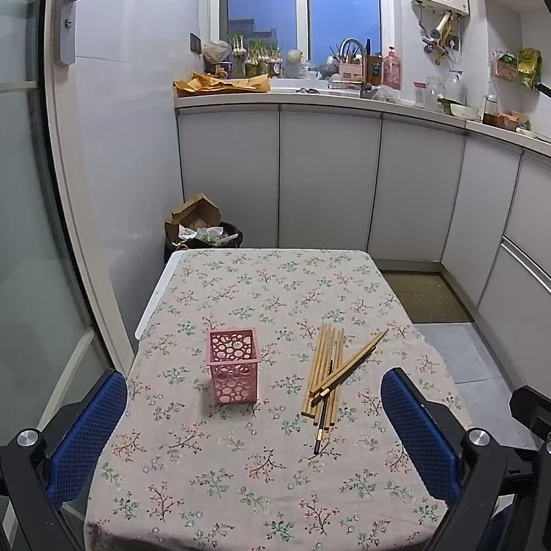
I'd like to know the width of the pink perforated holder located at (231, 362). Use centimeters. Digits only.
7.0

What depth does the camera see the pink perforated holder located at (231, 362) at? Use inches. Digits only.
17.0

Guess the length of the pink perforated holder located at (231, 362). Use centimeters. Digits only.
12.1

